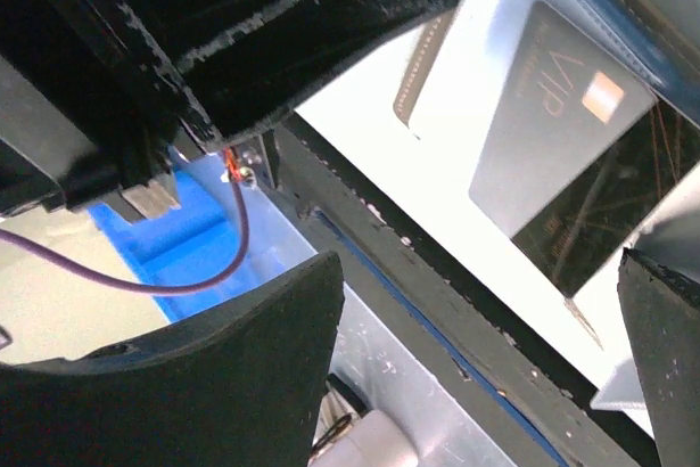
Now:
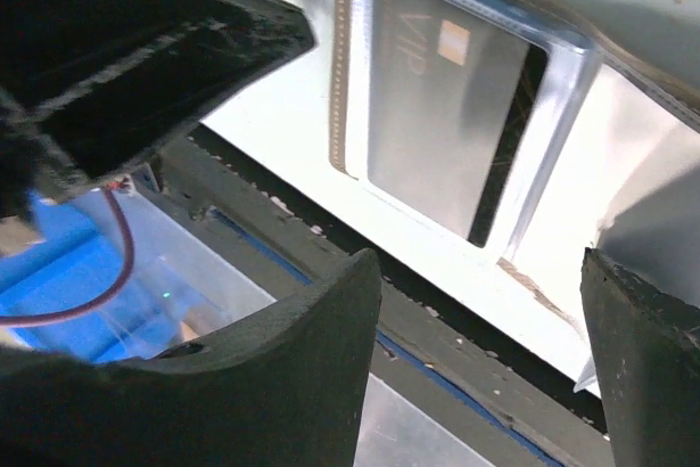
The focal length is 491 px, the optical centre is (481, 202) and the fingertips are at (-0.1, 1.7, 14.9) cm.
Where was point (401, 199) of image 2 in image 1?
[495, 222]
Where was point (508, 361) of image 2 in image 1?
[583, 405]
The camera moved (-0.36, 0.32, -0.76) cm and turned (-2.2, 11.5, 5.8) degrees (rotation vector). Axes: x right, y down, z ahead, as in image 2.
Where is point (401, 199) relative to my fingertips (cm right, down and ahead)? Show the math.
Match in image 1: (495, 222)
Lens distortion: small
Without the rotation = (495, 222) rotated by (2.2, -11.5, -5.8) degrees = (397, 207)
Shift in y = 207 - 199 = 8 px, too small to triangulate
Estimated depth ~ 19.0 cm
Right of the camera = (x - centre x) * depth / focal length = (401 - 481) * 19.0 / 491 = -3.1 cm
Down from the camera = (y - centre y) * depth / focal length = (199 - 202) * 19.0 / 491 = -0.1 cm
From the fingertips = (right, down, depth) - fingertips = (-3.1, -0.1, 19.0) - (-0.1, 1.7, 14.9) = (-3.0, -1.8, 4.1) cm
Would closing now pinch that exact spot? no
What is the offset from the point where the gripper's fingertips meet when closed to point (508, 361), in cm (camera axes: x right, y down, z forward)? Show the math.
Match in image 1: (583, 405)
Lens distortion: small
Without the rotation = (583, 405) rotated by (2.2, -11.5, -5.8) degrees = (501, 373)
Shift in y = 373 - 361 = 12 px
Pixels from centre = 373 - 202 = 171 px
Depth = (focal length * move down - pixels from centre * move ahead) / shift = (491 * 0.32 - 171 * (-0.76)) / 12 = (157.12 - (-129.96)) / 12 = 287.08 / 12 = 23.9 cm
Right of the camera = (x - centre x) * depth / focal length = (508 - 481) * 23.9 / 491 = 1.3 cm
Down from the camera = (y - centre y) * depth / focal length = (361 - 202) * 23.9 / 491 = 7.7 cm
From the fingertips = (right, down, depth) - fingertips = (1.3, 7.7, 23.9) - (-0.1, 1.7, 14.9) = (1.4, 6.0, 9.0) cm
Would closing now pinch that exact spot? no
